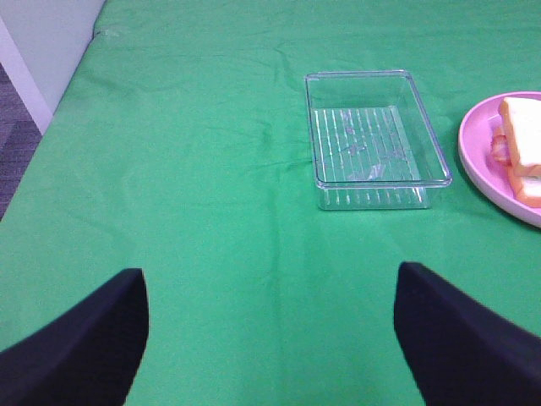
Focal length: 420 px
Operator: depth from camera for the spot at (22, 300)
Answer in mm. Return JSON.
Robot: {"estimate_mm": 386}
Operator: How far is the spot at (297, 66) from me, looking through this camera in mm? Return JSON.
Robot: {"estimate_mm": 627}
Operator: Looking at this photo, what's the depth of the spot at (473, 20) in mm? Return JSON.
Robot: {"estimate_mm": 704}
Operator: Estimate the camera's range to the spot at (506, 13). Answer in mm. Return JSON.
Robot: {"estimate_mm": 719}
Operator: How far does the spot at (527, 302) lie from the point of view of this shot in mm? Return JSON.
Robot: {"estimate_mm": 377}
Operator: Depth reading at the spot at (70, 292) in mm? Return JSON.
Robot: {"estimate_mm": 391}
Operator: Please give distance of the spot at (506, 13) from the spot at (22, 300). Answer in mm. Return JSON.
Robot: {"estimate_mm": 819}
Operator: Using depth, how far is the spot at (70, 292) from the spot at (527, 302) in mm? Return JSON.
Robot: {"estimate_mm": 416}
